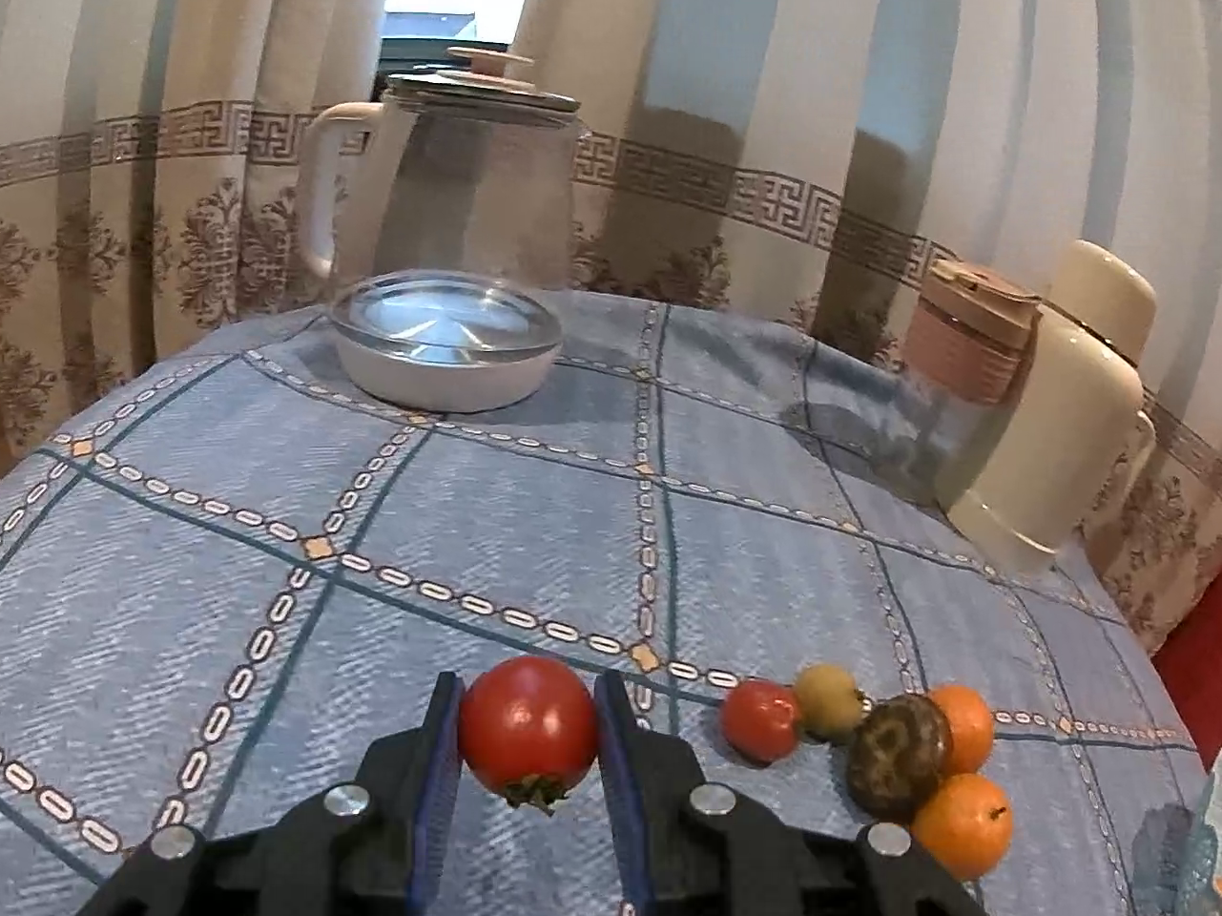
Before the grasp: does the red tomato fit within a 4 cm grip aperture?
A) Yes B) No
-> A
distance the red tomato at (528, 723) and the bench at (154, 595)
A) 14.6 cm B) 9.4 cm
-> A
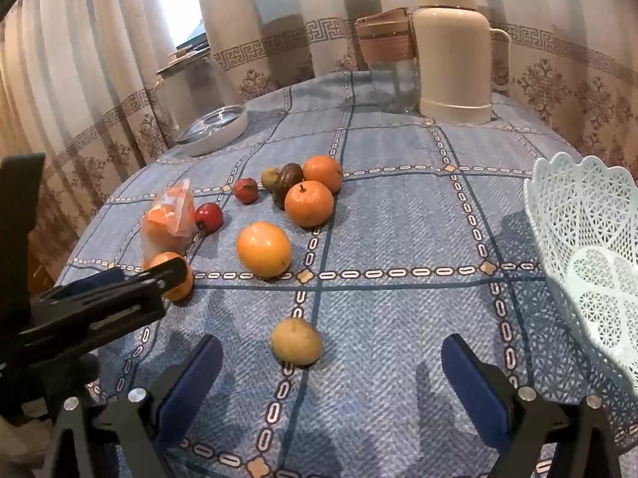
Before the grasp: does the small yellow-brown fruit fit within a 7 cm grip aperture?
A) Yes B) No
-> A
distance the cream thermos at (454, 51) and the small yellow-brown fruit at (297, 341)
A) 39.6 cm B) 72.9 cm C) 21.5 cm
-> A
